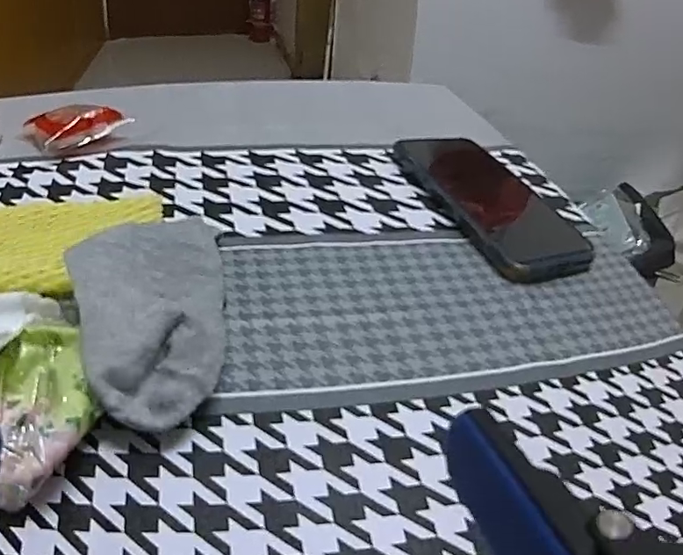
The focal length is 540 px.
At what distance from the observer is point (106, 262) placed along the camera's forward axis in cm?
21.2

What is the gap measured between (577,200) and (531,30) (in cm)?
62.5

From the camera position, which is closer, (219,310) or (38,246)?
(219,310)

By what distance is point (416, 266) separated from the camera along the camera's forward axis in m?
0.302

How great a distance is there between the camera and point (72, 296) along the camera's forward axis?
0.810 feet

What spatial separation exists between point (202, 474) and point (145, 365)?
46mm

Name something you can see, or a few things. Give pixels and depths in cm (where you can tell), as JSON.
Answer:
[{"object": "green packet", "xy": [37, 369], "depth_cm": 17.5}, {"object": "grey sock", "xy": [151, 320], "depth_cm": 19.9}, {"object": "yellow sponge", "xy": [54, 246]}]

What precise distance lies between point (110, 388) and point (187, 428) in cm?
3.7

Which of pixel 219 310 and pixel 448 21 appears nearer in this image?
pixel 219 310

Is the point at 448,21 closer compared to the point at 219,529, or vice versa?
the point at 219,529

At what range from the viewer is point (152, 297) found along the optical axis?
21.5 cm

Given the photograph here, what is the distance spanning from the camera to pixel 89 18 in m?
2.781

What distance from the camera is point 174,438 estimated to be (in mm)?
194

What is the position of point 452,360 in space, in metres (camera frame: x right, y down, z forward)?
(0.053, 0.039, 0.248)

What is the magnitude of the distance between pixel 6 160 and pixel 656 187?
2026mm

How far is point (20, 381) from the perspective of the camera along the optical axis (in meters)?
0.170

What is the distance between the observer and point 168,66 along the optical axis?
2.879m

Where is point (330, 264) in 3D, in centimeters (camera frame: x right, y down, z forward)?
(-0.6, -0.7, 29.4)
